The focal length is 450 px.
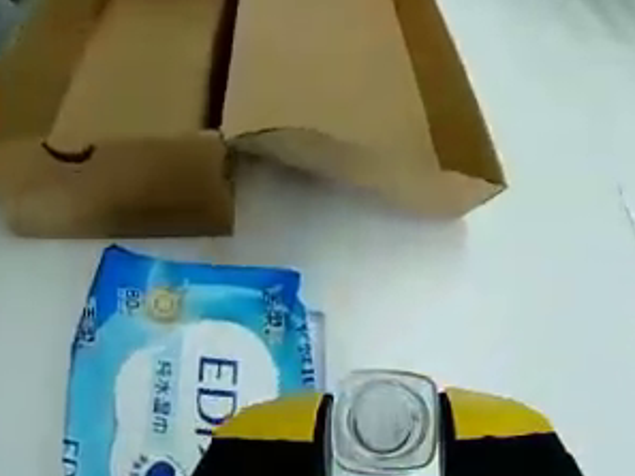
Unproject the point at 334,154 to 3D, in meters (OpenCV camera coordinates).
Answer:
(0.007, -0.036, 0.192)

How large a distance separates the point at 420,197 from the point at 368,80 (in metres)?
0.099

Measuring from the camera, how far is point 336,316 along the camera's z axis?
24.7 cm

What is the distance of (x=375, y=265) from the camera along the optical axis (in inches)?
10.34

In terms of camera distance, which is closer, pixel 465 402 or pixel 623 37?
pixel 465 402

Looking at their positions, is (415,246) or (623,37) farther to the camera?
(623,37)

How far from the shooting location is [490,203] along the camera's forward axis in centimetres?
28.9

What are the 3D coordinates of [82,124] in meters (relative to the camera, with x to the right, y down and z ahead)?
(-0.179, -0.079, 0.297)

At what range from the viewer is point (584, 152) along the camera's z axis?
0.321 m

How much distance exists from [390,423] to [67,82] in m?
0.344

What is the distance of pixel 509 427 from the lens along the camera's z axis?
0.273 ft

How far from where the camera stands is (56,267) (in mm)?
247

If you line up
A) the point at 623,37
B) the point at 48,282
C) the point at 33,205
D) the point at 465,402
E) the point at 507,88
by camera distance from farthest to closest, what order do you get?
the point at 623,37 > the point at 507,88 > the point at 48,282 > the point at 33,205 > the point at 465,402

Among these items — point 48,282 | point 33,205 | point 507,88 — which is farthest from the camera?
point 507,88

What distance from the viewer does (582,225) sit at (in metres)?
0.285

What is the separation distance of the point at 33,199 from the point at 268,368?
157 millimetres

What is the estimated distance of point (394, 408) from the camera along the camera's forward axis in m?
0.111

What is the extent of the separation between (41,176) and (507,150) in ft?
1.021

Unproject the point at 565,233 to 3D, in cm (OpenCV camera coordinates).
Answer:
(17.2, 0.0, 28.0)

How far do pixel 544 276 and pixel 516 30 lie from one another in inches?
11.19

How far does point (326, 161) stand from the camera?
19.9cm

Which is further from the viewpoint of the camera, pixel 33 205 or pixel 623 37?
pixel 623 37

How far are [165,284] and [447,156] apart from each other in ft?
0.622
